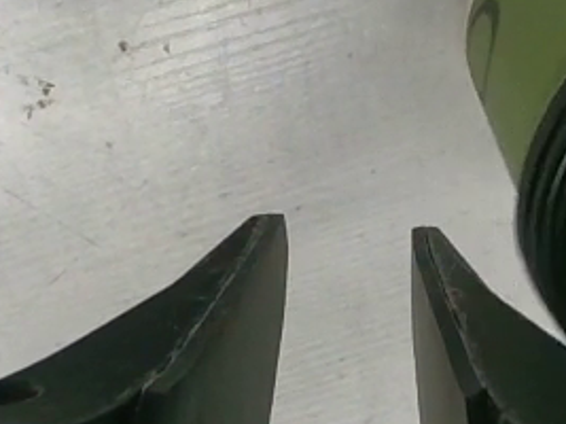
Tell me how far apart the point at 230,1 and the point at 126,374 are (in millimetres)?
157

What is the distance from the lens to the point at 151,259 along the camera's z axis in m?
0.265

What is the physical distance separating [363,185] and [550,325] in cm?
9.8

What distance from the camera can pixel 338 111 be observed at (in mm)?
246

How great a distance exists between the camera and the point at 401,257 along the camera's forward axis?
10.96 inches

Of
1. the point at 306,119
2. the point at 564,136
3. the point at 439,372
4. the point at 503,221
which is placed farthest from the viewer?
the point at 503,221

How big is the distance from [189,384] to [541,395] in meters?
0.033

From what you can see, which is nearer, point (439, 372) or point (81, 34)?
point (439, 372)

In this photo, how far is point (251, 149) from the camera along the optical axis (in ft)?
0.816

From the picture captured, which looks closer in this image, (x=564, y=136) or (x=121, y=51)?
(x=564, y=136)

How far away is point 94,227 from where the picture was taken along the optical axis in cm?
25.6

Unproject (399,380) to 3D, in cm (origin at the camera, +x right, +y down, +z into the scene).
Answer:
(4.3, 6.1, 30.8)

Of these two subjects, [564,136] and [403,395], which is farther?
[403,395]

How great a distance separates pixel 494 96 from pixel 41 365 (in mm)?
131

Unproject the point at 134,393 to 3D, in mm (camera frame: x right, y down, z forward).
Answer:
(-13, 16, 77)

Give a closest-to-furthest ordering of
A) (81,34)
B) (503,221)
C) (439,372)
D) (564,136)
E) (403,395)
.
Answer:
(439,372), (564,136), (81,34), (503,221), (403,395)

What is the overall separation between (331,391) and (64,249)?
109 millimetres

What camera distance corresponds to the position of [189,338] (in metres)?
0.093

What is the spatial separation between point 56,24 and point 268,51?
2.22 inches

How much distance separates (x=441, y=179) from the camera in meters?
0.264

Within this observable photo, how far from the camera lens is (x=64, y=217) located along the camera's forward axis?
0.828 ft

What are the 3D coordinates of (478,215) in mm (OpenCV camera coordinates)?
(65, 1, 274)

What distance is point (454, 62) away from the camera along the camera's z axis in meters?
0.242
